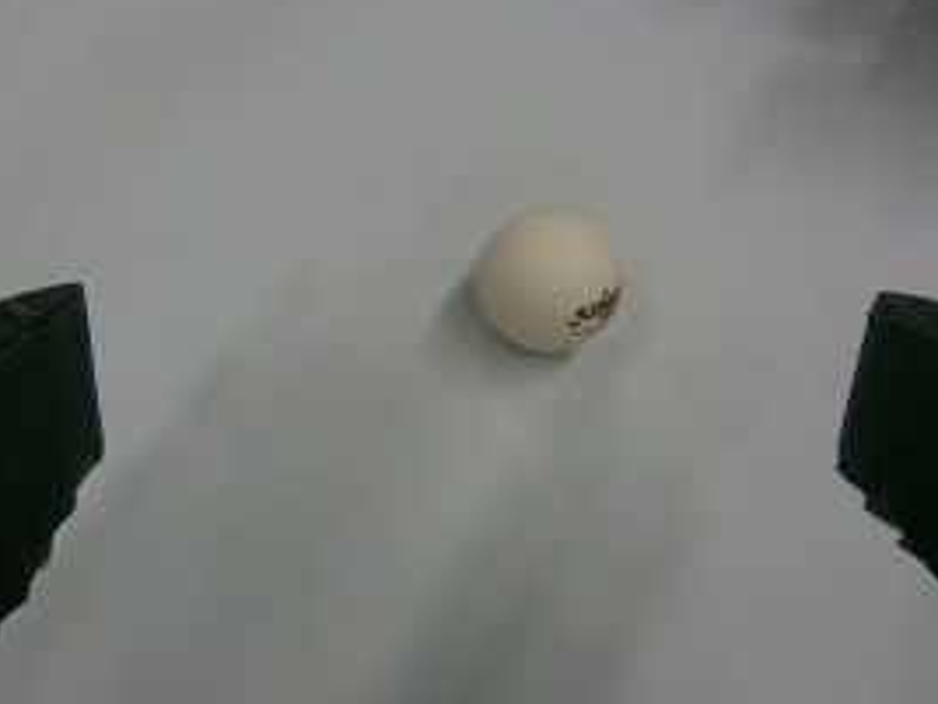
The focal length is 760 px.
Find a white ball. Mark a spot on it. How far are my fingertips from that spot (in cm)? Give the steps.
Where the fingertips would meet: at (463, 338), depth ≈ 11.4 cm
White ball: at (551, 260), depth ≈ 19.7 cm
Ahead = object depth - fingertip depth = 19.7 - 11.4 = 8.3 cm
Right of the fingertips ≈ 3.0 cm
Down from the fingertips ≈ -1.4 cm
Distance = √(ahead² + right² + down²) = √(8.3² + 3.0² + (-1.4)²) = 8.9 cm
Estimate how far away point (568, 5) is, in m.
0.316
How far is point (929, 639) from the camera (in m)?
0.177
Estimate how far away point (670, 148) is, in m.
0.268
